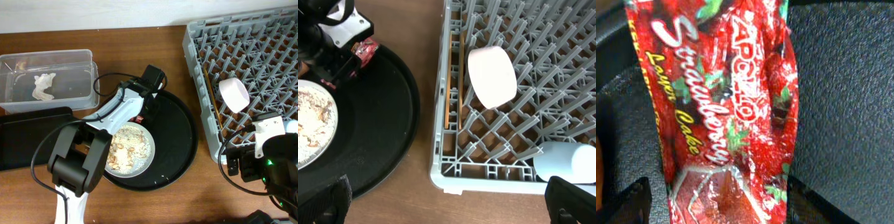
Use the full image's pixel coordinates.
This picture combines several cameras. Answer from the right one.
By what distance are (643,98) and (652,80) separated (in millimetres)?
28

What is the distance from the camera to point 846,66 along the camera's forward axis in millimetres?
92

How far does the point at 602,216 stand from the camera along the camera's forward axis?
2.27 inches

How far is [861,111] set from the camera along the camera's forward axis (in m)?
0.10

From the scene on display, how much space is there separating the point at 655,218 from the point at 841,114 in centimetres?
10.1

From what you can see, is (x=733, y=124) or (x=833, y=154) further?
(x=833, y=154)

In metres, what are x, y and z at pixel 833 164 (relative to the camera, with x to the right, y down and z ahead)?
(0.038, 0.023, 0.101)

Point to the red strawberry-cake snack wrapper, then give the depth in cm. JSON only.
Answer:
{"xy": [725, 109], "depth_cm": 7.3}

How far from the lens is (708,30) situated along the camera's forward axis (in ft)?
0.21

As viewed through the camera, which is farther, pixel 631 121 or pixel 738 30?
pixel 631 121

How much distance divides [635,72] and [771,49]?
0.06 metres

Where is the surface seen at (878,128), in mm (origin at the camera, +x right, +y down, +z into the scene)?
(55, 7, 97)

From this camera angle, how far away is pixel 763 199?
0.270ft

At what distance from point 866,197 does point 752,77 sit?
0.08m

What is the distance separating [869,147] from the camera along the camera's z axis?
9.9 cm

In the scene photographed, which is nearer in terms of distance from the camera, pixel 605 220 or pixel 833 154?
pixel 605 220

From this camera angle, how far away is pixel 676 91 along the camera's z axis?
7.1cm

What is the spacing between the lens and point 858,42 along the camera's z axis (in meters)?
0.09
